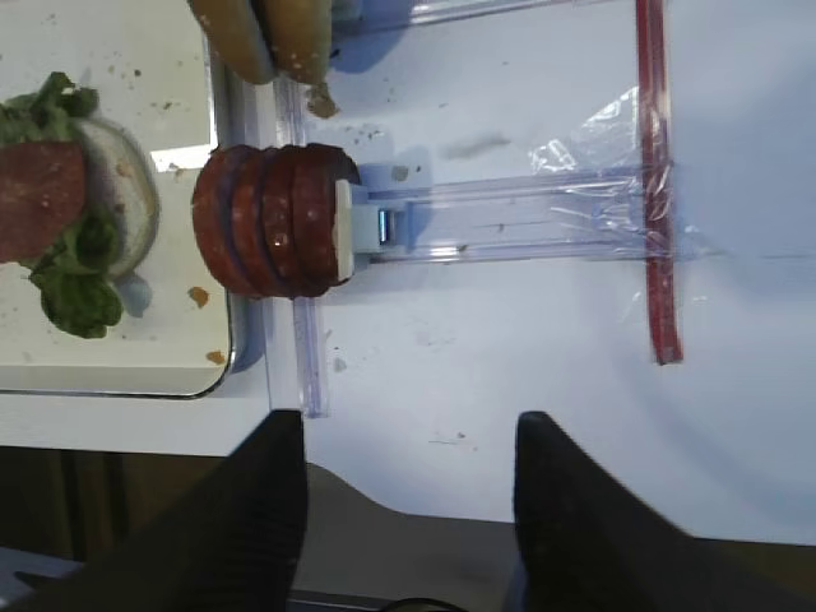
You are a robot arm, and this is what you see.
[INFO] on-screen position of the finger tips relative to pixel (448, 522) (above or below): above
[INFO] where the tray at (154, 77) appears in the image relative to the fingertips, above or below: above
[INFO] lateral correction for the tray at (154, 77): left
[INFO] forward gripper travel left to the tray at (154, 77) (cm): 23.4
